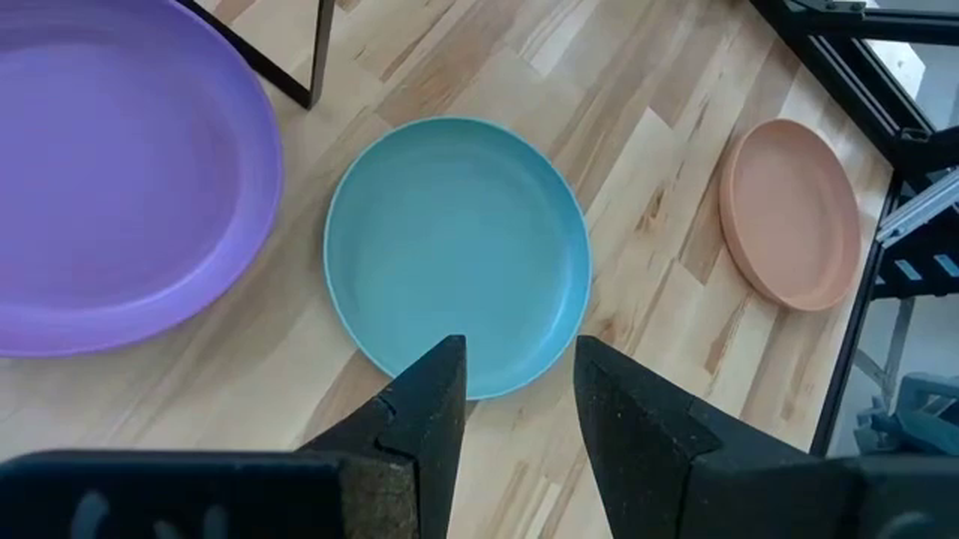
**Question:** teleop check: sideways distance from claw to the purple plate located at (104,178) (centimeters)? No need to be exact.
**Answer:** left: 21 centimeters

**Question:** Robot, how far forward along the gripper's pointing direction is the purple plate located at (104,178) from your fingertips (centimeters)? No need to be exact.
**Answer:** 16 centimeters

